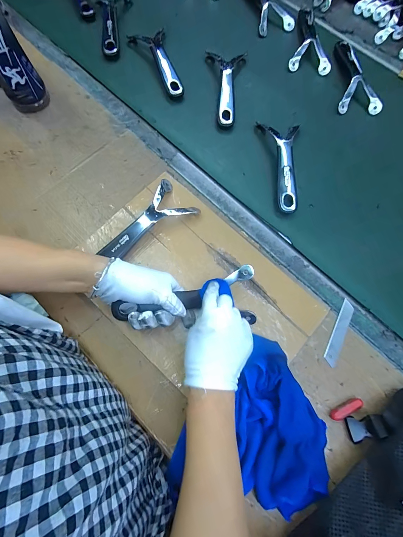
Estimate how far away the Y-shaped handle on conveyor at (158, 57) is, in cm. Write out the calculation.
Endpoints: (156, 32), (178, 99)
True span ≈ 14.1 cm
Span in pixels = √((178 − 156)² + (99 − 32)²) = 71 px
Focal length ≈ 250 px
Distance = focal length × true span / span in pixels = 250 × 14.1 / 71 = 49.6 cm
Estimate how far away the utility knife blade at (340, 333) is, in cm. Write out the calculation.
Endpoints: (349, 302), (328, 364)
True span ≈ 10.1 cm
Span in pixels = √((349 − 328)² + (364 − 302)²) = 65 px
Distance = focal length × true span / span in pixels = 250 × 10.1 / 65 = 38.8 cm
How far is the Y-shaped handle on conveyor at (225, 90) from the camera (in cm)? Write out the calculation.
Endpoints: (225, 60), (221, 128)
True span ≈ 13.6 cm
Span in pixels = √((225 − 221)² + (128 − 60)²) = 68 px
Distance = focal length × true span / span in pixels = 250 × 13.6 / 68 = 50.0 cm
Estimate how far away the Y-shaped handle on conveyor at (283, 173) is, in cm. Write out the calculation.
Endpoints: (289, 128), (287, 214)
True span ≈ 15.5 cm
Span in pixels = √((289 − 287)² + (214 − 128)²) = 86 px
Distance = focal length × true span / span in pixels = 250 × 15.5 / 86 = 45.1 cm
